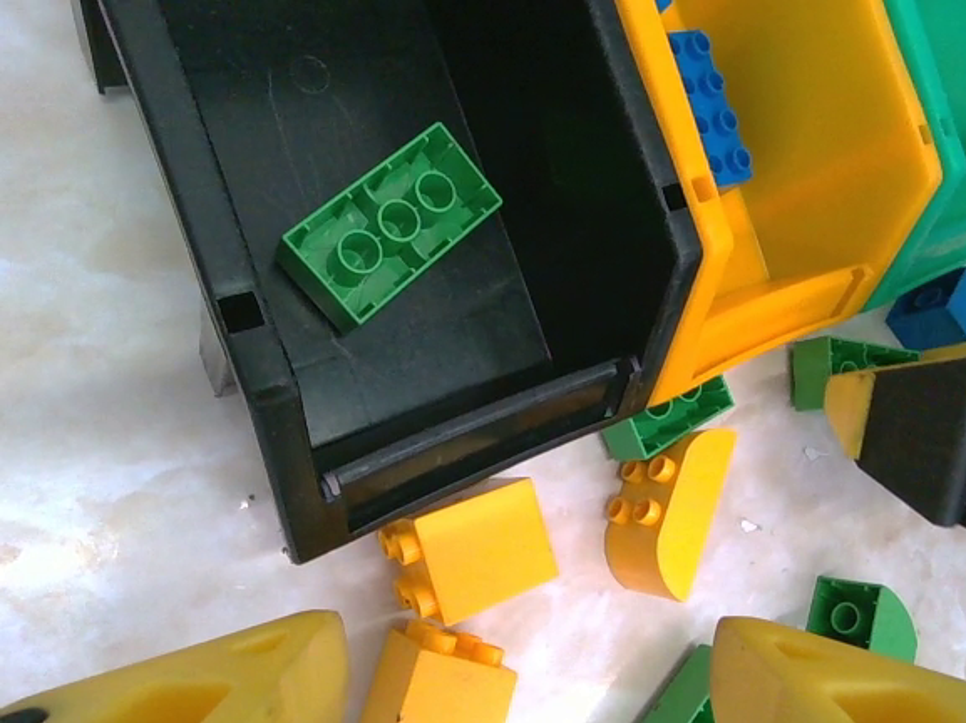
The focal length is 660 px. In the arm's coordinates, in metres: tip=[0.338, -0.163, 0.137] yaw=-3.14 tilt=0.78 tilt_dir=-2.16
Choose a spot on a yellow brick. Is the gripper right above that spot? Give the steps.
Yellow brick: at (432, 718)
Where the gripper would land: (335, 576)
Offset right in the image ~ 0.021 m
Offset up in the image ~ -0.036 m
Image right, in the arm's axes = (cos(yaw), sin(yaw)) = (cos(-3.14), sin(-3.14)) = (-1.000, -0.002)
Image up, in the arm's axes = (-sin(yaw), cos(yaw)) = (0.002, -1.000)
Move = offset right * image right + offset up * image up = 0.021 * (-1.000, -0.002) + (-0.036) * (0.002, -1.000) = (-0.021, 0.036) m
Goal = tip + move = (0.338, -0.163) + (-0.021, 0.036) = (0.317, -0.127) m
Distance to move = sqrt((-0.021)**2 + 0.036**2) = 0.042 m
Lined up (within 0.02 m)? 0.042 >= 0.02, so no
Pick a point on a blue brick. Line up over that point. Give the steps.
Blue brick: at (950, 310)
Where the gripper would land: (335, 576)
Offset right in the image ~ 0.274 m
Offset up in the image ~ 0.117 m
Image right, in the arm's axes = (cos(yaw), sin(yaw)) = (cos(-3.14), sin(-3.14)) = (-1.000, -0.002)
Image up, in the arm's axes = (-sin(yaw), cos(yaw)) = (0.002, -1.000)
Move = offset right * image right + offset up * image up = 0.274 * (-1.000, -0.002) + 0.117 * (0.002, -1.000) = (-0.274, -0.118) m
Goal = tip + move = (0.338, -0.163) + (-0.274, -0.118) = (0.064, -0.281) m
Distance to move = sqrt((-0.274)**2 + (-0.118)**2) = 0.298 m
Lined up already (within 0.02 m)? 0.298 >= 0.02, so no
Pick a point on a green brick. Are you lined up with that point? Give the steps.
Green brick: at (385, 230)
Where the gripper would land: (335, 576)
Offset right in the image ~ 0.003 m
Offset up in the image ~ 0.101 m
Image right, in the arm's axes = (cos(yaw), sin(yaw)) = (cos(-3.14), sin(-3.14)) = (-1.000, -0.002)
Image up, in the arm's axes = (-sin(yaw), cos(yaw)) = (0.002, -1.000)
Move = offset right * image right + offset up * image up = 0.003 * (-1.000, -0.002) + 0.101 * (0.002, -1.000) = (-0.003, -0.101) m
Goal = tip + move = (0.338, -0.163) + (-0.003, -0.101) = (0.335, -0.264) m
Distance to move = sqrt((-0.003)**2 + (-0.101)**2) = 0.101 m
Lined up (within 0.02 m)? 0.101 >= 0.02, so no
